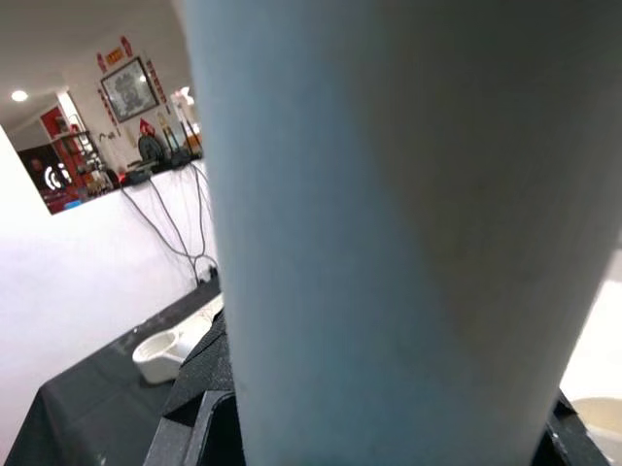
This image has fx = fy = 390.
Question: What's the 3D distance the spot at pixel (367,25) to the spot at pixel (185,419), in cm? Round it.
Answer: 6

